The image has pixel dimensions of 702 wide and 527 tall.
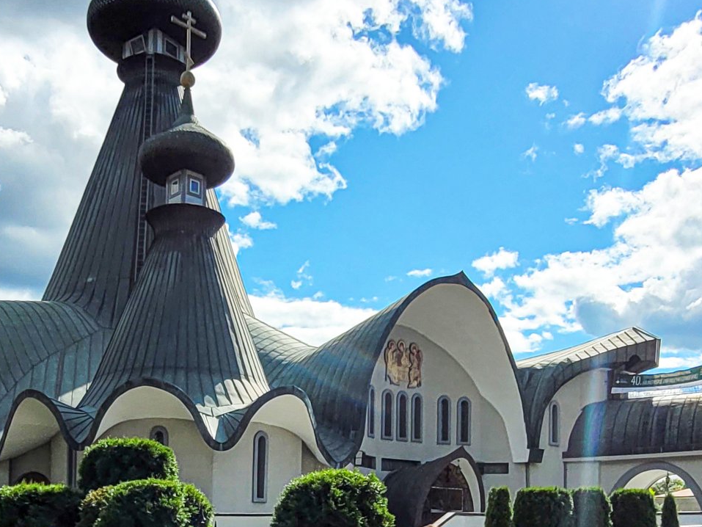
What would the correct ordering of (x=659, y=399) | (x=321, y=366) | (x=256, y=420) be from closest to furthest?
(x=256, y=420) < (x=321, y=366) < (x=659, y=399)

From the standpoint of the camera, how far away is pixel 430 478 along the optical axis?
2221 cm

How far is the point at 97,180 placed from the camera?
106 ft

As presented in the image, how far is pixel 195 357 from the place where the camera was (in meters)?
22.2

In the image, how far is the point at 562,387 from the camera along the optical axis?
105ft

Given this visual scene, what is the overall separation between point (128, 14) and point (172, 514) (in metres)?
28.9

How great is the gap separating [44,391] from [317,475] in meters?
17.4

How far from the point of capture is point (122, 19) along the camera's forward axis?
34.2 metres

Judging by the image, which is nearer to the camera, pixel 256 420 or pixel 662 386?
pixel 256 420

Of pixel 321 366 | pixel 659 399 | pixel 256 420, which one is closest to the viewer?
pixel 256 420

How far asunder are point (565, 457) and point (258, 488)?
1445 cm

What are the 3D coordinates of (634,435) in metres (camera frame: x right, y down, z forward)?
(9.57, 5.93, 30.71)

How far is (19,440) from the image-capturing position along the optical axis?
2304 centimetres

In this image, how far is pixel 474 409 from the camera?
29.7 m

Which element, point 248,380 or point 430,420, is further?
point 430,420

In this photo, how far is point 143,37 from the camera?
34411 millimetres

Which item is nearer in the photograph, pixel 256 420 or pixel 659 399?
pixel 256 420

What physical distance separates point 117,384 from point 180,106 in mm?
12069

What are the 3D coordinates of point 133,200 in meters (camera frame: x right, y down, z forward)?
(-7.83, -2.26, 31.29)

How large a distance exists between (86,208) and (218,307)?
10.7 meters

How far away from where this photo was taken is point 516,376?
2924 cm

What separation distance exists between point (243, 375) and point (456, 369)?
9417 millimetres

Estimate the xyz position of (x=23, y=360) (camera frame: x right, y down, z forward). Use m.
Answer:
(-9.99, 2.94, 25.82)
